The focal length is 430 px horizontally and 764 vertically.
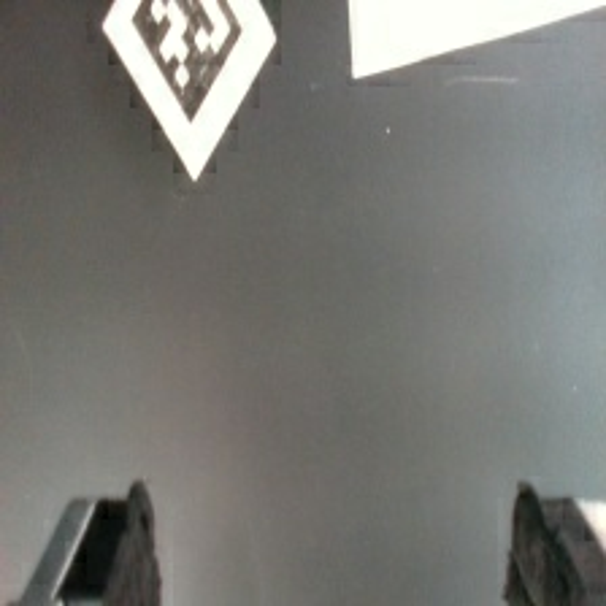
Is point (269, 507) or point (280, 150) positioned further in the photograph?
point (269, 507)

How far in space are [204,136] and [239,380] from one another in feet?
0.213

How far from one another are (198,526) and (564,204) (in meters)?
0.158

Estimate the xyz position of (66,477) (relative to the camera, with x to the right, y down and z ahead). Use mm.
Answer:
(-94, 39, 167)

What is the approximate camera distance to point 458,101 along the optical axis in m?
0.148

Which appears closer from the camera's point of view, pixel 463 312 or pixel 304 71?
pixel 304 71

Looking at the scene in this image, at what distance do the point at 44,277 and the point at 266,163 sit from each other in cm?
8.1

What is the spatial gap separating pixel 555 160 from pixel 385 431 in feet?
0.278

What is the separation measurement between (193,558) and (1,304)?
0.090 metres

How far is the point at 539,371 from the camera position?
17.4cm

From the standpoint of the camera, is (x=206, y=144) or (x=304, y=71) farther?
(x=304, y=71)

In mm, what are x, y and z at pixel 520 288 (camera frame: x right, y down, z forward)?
(82, -2, 165)

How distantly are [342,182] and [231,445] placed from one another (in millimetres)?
73

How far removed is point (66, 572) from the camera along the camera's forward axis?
0.219 ft

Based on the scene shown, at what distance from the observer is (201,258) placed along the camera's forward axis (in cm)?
15.3

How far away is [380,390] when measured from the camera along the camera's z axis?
0.557 feet

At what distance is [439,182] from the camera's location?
0.505ft

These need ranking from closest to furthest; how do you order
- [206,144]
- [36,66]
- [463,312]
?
[206,144] → [36,66] → [463,312]

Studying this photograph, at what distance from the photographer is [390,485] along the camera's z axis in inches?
7.07

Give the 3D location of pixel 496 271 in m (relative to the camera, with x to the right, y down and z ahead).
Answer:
(0.072, -0.006, 0.163)

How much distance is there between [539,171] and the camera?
0.156 meters

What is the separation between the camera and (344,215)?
6.05 inches

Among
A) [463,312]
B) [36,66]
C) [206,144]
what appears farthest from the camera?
[463,312]
